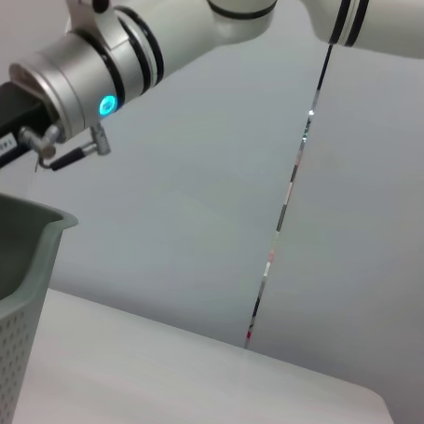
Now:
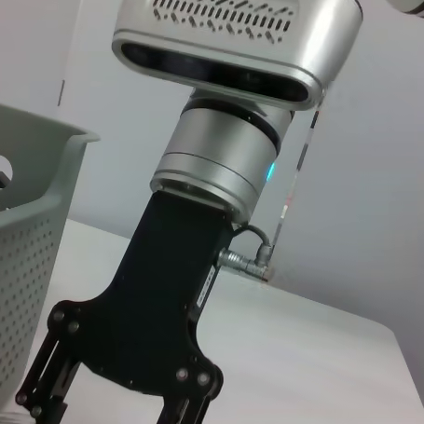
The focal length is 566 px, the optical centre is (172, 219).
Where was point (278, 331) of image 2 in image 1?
[265, 404]
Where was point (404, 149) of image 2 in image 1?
[382, 211]
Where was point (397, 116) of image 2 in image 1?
[372, 179]
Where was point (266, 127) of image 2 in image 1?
moved
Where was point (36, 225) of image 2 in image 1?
[10, 321]
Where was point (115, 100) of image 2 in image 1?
[92, 166]
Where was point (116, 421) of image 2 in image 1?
out of view
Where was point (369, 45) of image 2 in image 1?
[341, 110]
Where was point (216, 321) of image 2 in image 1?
[201, 397]
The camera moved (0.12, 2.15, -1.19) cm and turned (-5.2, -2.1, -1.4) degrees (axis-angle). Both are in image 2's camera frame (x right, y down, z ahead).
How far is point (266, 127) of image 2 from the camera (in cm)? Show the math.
Match in image 1: it moved, so can't triangulate
Estimated depth ~ 26.1 cm
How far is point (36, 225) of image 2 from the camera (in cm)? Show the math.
Match in image 1: (10, 321)
Lens distortion: small
Corrected for the turn = (10, 321) rotated by (5.2, 2.1, 1.4) degrees = (32, 264)
Parallax in y = 264 - 225 = 39 px
Pixels from centre = 264 - 219 = 45 px
Depth = (focal length * move down - pixels from centre * move ahead) / parallax = (566 * 2.15 - 45 * (-1.19)) / 39 = (1216.9 - (-53.55)) / 39 = 1270.45 / 39 = 32.6 cm
